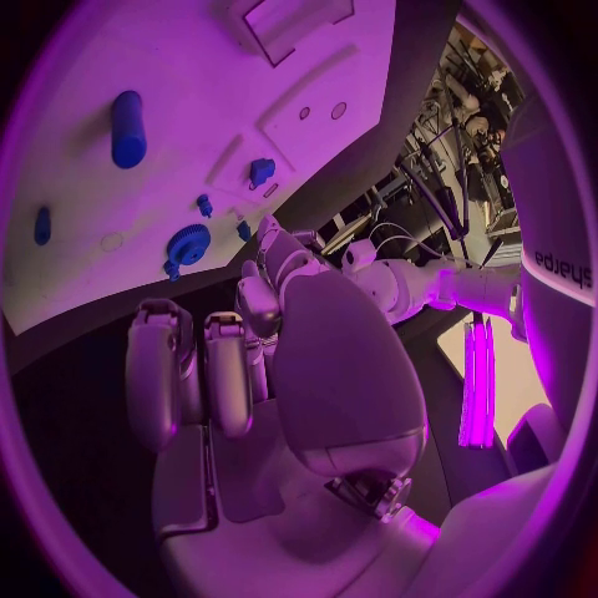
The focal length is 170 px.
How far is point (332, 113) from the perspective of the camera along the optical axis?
141 mm

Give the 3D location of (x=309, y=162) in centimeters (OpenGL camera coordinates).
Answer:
(2.1, 15.8, -21.2)

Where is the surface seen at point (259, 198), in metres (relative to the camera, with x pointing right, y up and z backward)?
(-0.050, 0.113, -0.218)

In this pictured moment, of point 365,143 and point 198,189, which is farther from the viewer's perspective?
point 365,143

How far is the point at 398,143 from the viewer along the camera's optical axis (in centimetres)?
32.1

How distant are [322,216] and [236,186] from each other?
407mm

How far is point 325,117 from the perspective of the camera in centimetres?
14.3

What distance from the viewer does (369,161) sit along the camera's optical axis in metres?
0.340

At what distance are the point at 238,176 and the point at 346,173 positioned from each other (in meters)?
0.290

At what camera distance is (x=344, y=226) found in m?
1.568

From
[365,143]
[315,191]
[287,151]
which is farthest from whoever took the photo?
[315,191]

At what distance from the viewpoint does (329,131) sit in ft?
0.553

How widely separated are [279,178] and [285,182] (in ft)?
0.075

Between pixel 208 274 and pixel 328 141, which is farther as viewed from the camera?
pixel 208 274

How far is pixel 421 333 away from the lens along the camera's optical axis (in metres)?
2.049

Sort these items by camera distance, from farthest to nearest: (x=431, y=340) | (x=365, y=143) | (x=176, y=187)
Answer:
(x=431, y=340), (x=365, y=143), (x=176, y=187)

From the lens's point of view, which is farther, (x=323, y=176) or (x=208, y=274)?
(x=208, y=274)

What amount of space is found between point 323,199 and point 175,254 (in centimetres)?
36.2

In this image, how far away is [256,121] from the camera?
115 millimetres

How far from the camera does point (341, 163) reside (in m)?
0.286

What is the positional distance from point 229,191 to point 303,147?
9.8cm

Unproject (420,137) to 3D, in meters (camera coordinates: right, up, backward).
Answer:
(0.509, 0.525, -0.443)
